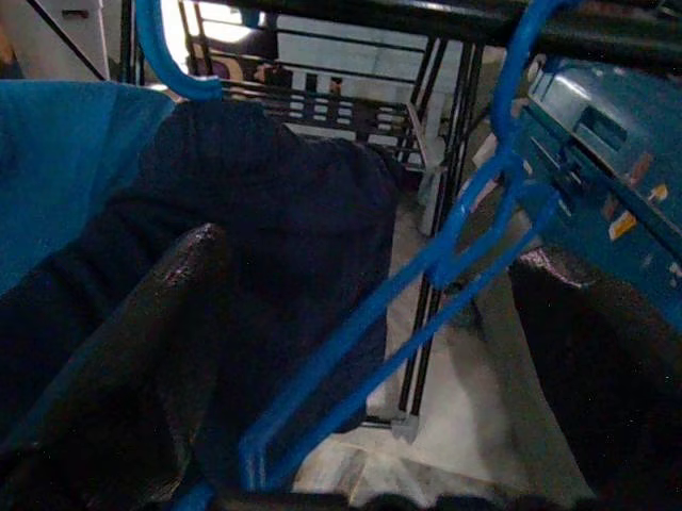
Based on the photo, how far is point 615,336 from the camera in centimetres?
6.7

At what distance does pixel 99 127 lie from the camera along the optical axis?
0.291 meters

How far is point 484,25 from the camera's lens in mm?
176

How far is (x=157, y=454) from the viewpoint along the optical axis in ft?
0.219

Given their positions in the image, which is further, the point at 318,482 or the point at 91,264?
the point at 318,482

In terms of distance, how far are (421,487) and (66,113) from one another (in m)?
0.874

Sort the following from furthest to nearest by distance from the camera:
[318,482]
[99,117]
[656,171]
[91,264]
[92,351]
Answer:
[318,482], [656,171], [99,117], [91,264], [92,351]

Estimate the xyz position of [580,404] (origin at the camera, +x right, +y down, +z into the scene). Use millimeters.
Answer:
(43, 28, 76)

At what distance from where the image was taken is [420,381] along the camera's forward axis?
874 mm

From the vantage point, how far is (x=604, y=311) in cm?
7.1

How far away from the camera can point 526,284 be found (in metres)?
0.094

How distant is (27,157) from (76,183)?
31 mm

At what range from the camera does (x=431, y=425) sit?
3.152 feet

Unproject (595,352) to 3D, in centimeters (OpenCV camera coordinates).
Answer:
(4.3, 1.7, 7.2)

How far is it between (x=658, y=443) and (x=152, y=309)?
7.7 cm

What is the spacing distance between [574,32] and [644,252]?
1.736 ft

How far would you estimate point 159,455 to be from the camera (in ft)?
0.221

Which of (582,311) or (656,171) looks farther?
(656,171)

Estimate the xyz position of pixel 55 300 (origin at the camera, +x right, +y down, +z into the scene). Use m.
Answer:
(-0.094, 0.017, 0.143)

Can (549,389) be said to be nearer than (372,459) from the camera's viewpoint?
Yes

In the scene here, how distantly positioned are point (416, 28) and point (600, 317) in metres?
0.154

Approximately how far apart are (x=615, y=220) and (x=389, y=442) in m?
0.614

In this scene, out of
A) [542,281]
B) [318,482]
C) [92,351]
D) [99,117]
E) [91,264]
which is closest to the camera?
[92,351]
